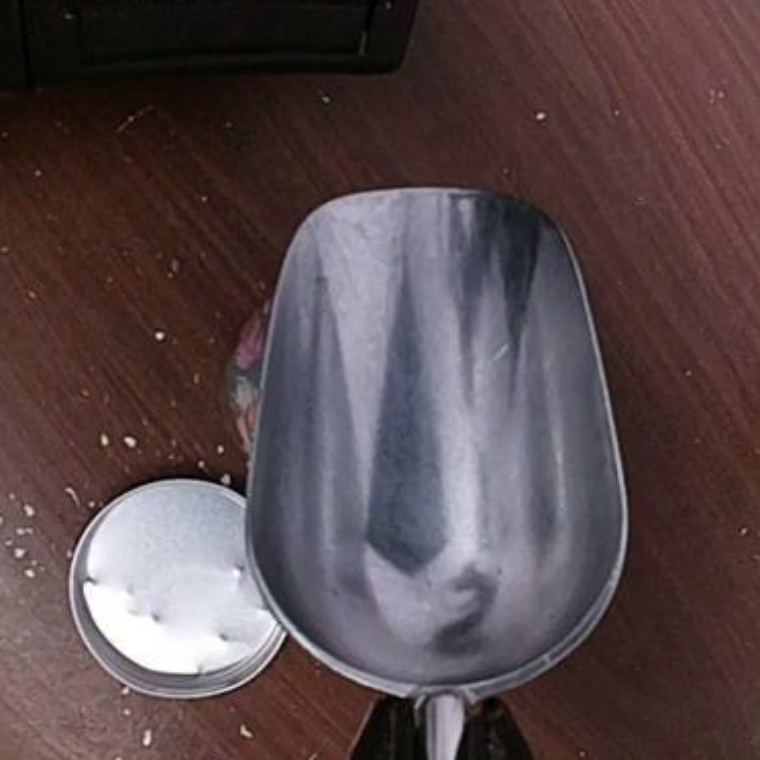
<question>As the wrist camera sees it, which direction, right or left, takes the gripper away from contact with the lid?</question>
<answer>Right</answer>
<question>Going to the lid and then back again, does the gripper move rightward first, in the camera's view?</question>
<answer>No</answer>
